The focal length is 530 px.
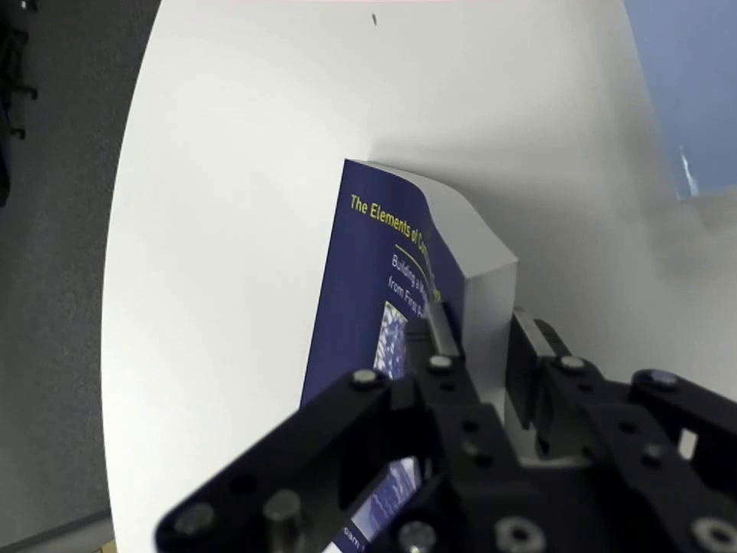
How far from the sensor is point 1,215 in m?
3.53

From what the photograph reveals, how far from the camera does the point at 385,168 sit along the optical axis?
290 mm

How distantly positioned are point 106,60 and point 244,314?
7.648ft

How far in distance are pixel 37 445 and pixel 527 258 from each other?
155.00 inches

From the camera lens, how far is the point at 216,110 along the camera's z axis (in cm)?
42.9

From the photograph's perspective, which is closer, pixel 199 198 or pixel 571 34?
pixel 571 34

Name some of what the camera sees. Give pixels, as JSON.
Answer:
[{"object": "blue book", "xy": [361, 292]}]

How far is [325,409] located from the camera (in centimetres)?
11.0

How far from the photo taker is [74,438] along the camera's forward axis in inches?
113.82

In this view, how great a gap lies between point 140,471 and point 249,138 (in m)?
0.39

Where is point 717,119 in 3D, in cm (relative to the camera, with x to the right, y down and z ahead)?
(11.5, -5.2, 17.3)

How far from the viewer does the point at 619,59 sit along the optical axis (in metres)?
0.22

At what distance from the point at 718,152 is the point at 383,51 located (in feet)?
0.64

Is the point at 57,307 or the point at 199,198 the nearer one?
the point at 199,198

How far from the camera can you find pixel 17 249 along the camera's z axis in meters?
3.34

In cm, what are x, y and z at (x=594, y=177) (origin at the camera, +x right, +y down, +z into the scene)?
(10.0, -4.4, 23.3)

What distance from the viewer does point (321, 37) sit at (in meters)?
0.34

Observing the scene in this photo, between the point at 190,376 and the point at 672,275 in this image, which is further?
the point at 190,376
